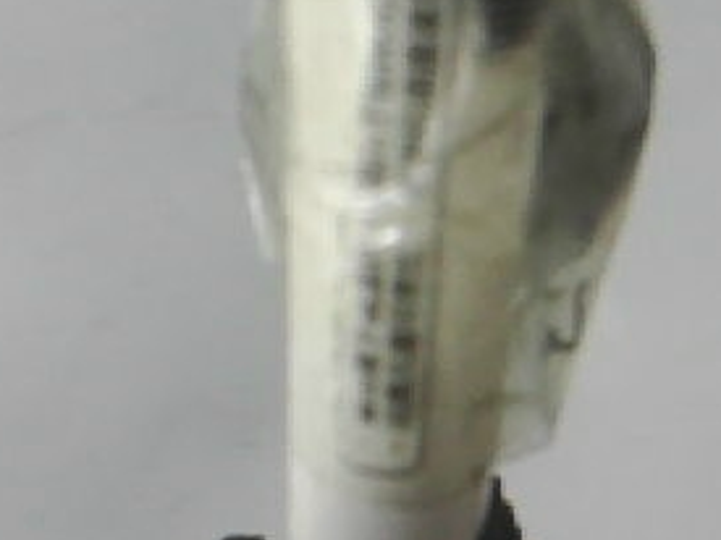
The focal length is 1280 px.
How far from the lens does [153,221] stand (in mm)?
174

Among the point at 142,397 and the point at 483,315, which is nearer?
the point at 483,315

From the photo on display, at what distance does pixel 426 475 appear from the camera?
0.295 feet

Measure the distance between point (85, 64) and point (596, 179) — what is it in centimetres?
8.6

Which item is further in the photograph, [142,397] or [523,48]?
[142,397]

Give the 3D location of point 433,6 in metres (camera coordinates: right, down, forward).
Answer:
(0.004, -0.014, 0.071)

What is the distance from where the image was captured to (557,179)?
0.296 ft

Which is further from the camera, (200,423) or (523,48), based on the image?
(200,423)

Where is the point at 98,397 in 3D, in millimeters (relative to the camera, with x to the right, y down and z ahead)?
(-39, 19, 189)

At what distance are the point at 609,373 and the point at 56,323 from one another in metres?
0.086

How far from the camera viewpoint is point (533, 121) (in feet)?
0.259

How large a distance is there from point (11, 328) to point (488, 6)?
0.123 m

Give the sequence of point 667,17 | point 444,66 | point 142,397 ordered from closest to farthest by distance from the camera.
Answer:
1. point 444,66
2. point 667,17
3. point 142,397

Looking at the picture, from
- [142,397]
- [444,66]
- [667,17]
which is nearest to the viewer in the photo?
[444,66]

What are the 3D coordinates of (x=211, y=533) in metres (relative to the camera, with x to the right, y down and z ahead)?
(-0.024, 0.043, 0.209)

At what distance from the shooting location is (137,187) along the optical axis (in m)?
0.170

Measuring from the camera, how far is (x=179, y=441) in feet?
0.645

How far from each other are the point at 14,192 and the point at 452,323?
3.89 inches

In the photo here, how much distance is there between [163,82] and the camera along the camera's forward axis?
0.534 ft

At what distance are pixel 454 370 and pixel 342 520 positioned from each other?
0.016 meters

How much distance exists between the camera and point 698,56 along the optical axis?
6.87 inches

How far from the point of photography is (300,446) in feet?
0.305
